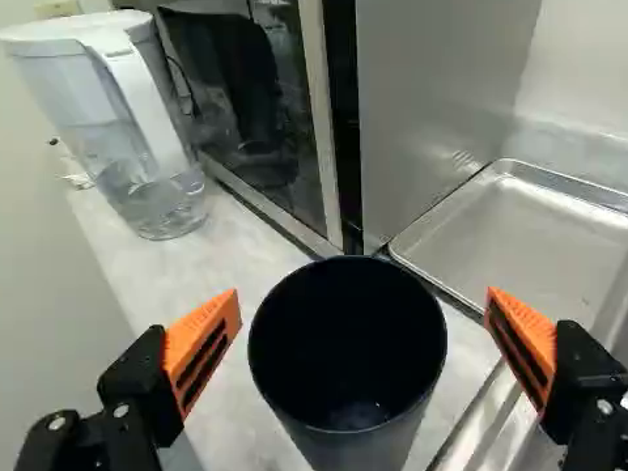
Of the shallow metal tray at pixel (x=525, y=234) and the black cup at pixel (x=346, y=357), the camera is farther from the shallow metal tray.
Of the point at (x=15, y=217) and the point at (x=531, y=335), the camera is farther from the point at (x=15, y=217).
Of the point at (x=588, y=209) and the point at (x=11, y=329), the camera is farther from the point at (x=11, y=329).
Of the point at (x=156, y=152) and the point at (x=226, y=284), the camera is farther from the point at (x=226, y=284).
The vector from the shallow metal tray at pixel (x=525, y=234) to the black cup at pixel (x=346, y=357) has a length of 33 cm.
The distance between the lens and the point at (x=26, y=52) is 31 cm.
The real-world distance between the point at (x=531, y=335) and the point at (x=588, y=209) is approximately 43 cm.
